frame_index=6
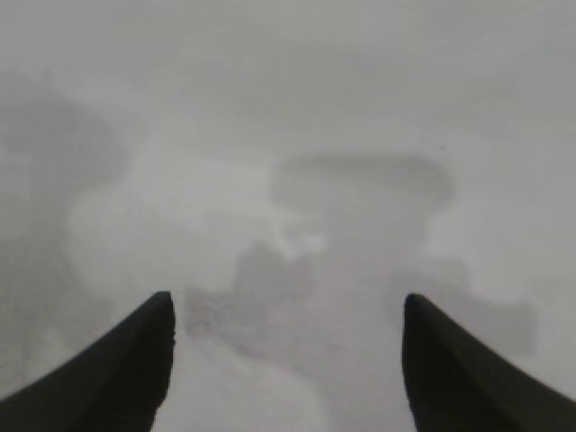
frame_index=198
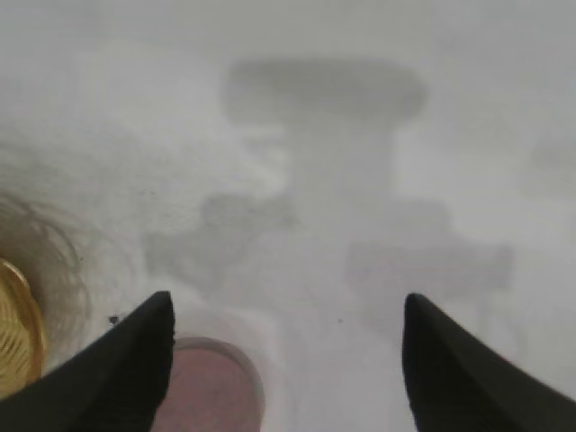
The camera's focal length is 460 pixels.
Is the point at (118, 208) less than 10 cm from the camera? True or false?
false
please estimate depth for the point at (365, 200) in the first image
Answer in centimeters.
roughly 23.8 cm
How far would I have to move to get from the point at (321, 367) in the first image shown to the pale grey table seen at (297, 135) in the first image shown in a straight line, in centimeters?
roughly 12.1 cm
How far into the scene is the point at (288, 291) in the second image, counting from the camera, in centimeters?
roughly 22.4 cm
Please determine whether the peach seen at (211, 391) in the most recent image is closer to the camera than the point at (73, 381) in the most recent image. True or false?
false
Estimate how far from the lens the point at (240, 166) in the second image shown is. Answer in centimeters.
roughly 21.9 cm
